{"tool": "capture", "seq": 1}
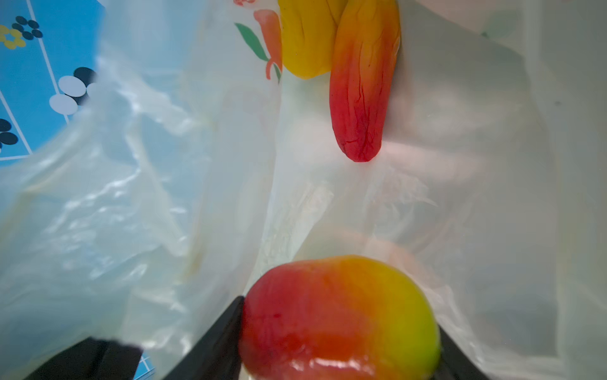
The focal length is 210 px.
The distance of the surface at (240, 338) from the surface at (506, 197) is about 17.2 cm.
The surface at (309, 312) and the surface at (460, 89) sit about 16.1 cm from each other.
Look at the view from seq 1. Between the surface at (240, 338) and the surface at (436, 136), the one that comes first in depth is the surface at (240, 338).
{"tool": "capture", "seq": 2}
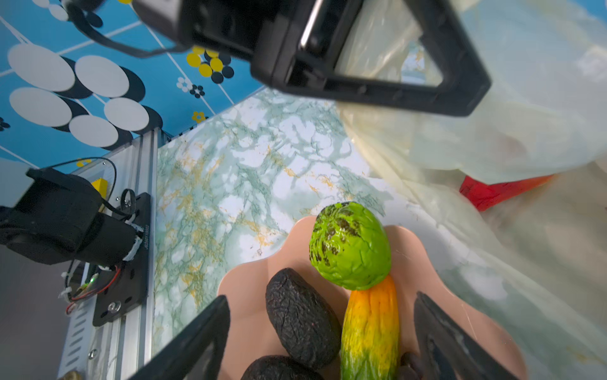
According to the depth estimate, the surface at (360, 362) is 16.3 cm from the camera.
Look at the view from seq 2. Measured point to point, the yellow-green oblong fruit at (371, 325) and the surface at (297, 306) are 6.3 cm apart.
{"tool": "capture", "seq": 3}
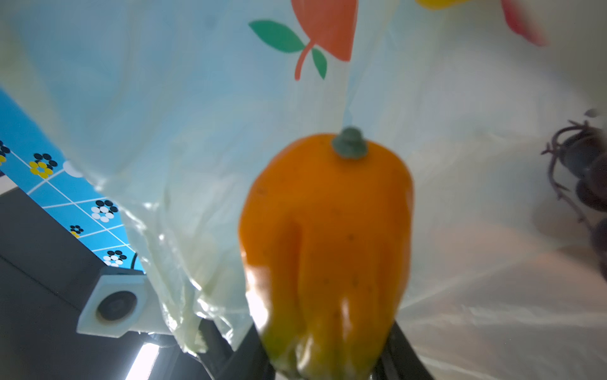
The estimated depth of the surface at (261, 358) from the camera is 6.4 cm.
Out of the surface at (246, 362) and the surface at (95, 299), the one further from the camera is the surface at (95, 299).
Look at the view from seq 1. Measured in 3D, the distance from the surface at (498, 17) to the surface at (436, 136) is 7.2 cm.
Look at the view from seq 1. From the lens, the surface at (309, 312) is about 7.0 cm away.
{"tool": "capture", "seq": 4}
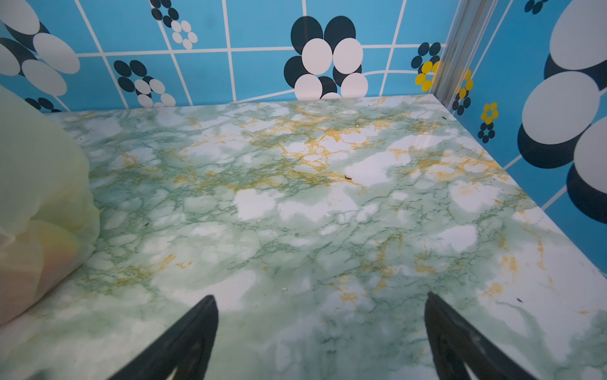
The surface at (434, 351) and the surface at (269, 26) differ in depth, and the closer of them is the surface at (434, 351).
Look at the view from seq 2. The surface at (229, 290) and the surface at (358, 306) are 12.5 cm apart.
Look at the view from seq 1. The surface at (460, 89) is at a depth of 14.6 cm.
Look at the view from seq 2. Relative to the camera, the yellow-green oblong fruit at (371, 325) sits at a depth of 17.2 cm.
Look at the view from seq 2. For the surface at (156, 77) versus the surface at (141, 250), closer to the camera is the surface at (141, 250).
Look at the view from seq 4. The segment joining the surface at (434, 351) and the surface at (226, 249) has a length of 17.3 cm.
